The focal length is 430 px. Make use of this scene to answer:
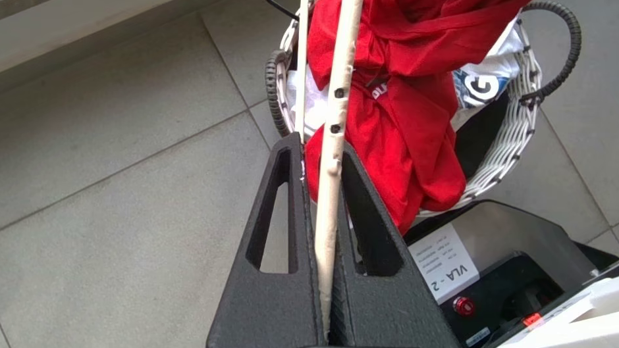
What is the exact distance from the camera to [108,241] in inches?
31.76

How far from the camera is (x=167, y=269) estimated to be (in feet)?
2.71

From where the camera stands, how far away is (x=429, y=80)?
550mm

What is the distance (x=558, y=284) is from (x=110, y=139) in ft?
2.69

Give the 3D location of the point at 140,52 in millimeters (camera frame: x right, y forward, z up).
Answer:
(-344, 850, 248)

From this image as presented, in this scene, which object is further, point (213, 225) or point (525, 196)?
point (525, 196)

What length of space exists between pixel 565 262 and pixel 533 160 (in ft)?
1.18

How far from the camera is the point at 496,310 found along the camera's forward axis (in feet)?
2.27

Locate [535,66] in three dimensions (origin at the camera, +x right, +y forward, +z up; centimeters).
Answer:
(31.7, 63.6, 15.2)

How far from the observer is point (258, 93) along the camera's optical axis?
0.90 m

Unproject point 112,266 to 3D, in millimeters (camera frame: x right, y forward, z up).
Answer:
(-377, 804, -177)

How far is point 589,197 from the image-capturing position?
1.04 metres

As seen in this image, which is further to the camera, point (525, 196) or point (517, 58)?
point (525, 196)

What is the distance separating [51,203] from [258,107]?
1.463 ft

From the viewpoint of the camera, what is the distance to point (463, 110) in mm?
609

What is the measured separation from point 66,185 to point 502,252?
77.7cm

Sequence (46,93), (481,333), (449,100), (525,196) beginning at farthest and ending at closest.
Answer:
1. (525,196)
2. (46,93)
3. (481,333)
4. (449,100)

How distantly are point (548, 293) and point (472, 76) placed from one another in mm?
361

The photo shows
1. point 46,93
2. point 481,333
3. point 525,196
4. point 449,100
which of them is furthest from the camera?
point 525,196

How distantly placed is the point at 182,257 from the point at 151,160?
20.1 centimetres

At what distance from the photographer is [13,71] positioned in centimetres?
74.3

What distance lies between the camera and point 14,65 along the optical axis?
73.0 centimetres
